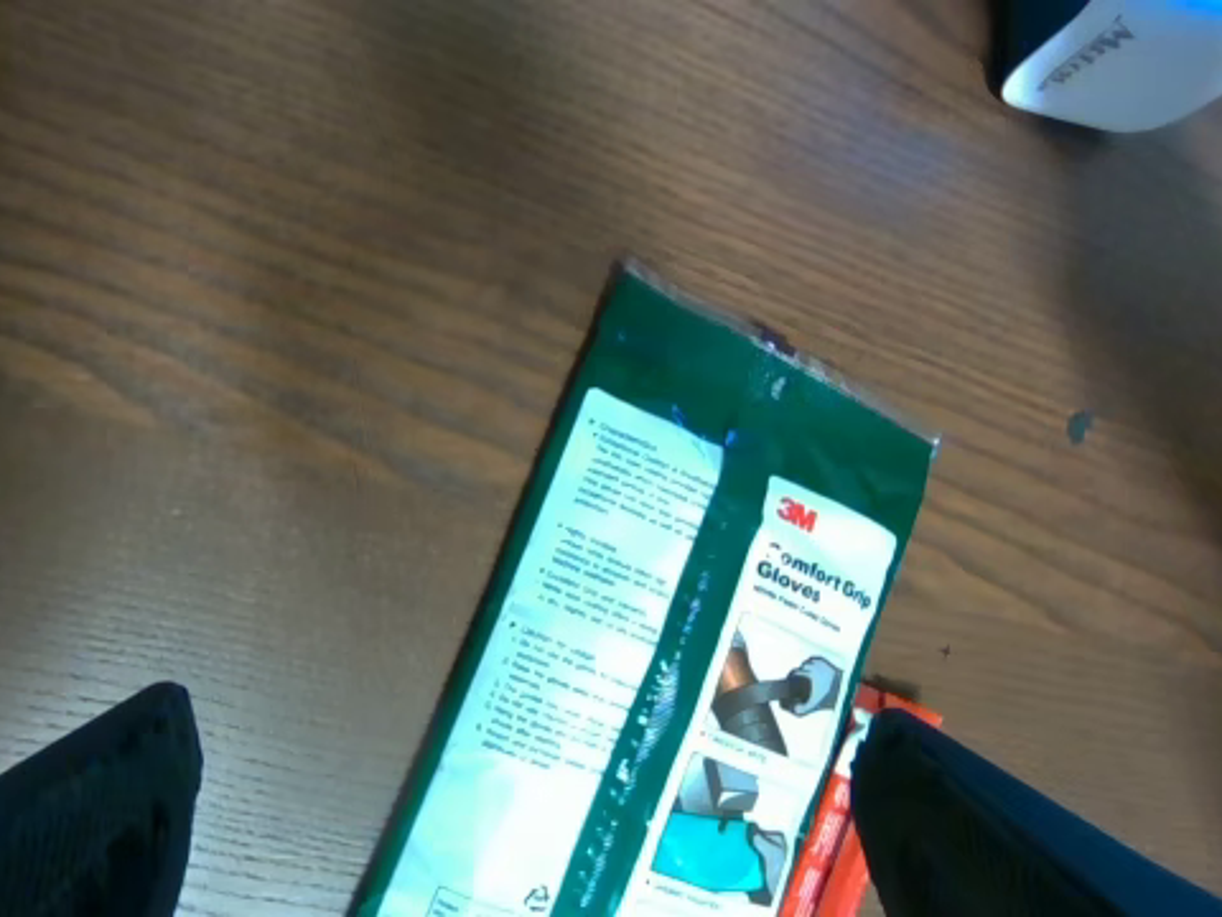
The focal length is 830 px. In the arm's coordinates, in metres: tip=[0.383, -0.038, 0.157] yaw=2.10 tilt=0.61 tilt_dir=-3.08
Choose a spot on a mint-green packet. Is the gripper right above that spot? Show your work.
Mint-green packet: pixel (625, 765)
Going straight down, the gripper lands at: (355, 609)
Error right in the picture ≈ 0.082 m
Error up in the picture ≈ -0.048 m
Picture right, in the arm's axes = (cos(yaw), sin(yaw)) = (cos(2.10), sin(2.10)) = (-0.505, 0.863)
Picture up, in the arm's axes = (-sin(yaw), cos(yaw)) = (-0.863, -0.505)
Move = error right * picture right + error up * picture up = 0.082 * (-0.505, 0.863) + (-0.048) * (-0.863, -0.505) = (0.000, 0.095) m
New position = tip + move = (0.383, -0.038) + (0.000, 0.095) = (0.383, 0.057) m
Length of the move = sqrt(0.000^2 + 0.095^2) = 0.095 m
Lined up (within 0.02 m)? 0.095 >= 0.02, so no
